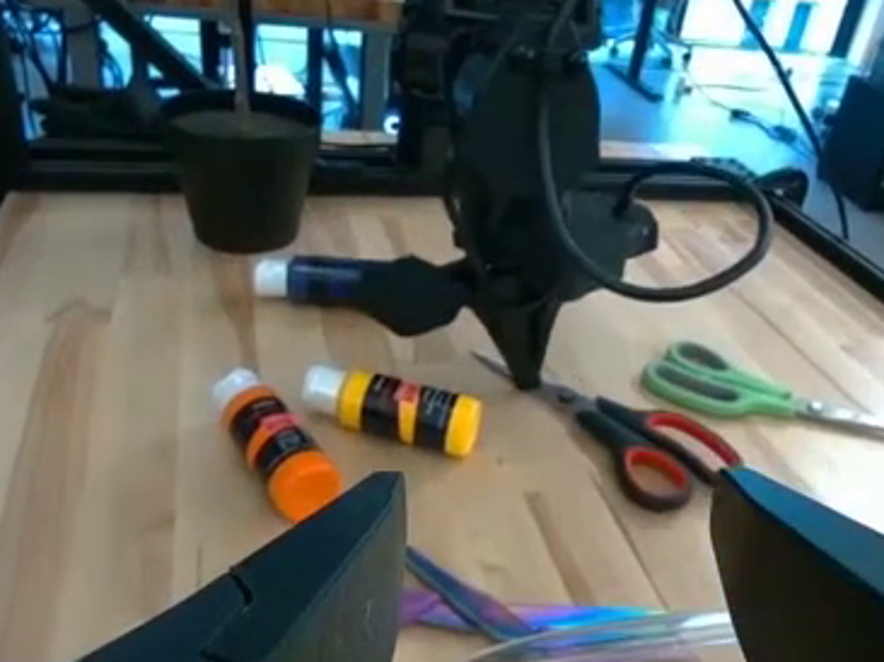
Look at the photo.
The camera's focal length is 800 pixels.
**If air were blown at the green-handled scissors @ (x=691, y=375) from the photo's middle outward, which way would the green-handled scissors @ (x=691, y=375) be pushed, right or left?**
right

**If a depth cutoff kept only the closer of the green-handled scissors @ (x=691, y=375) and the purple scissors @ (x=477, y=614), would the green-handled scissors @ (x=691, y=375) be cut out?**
yes

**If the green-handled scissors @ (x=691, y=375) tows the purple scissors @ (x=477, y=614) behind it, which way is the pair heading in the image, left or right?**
right

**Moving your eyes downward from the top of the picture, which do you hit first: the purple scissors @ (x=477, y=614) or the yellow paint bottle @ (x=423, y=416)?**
the yellow paint bottle

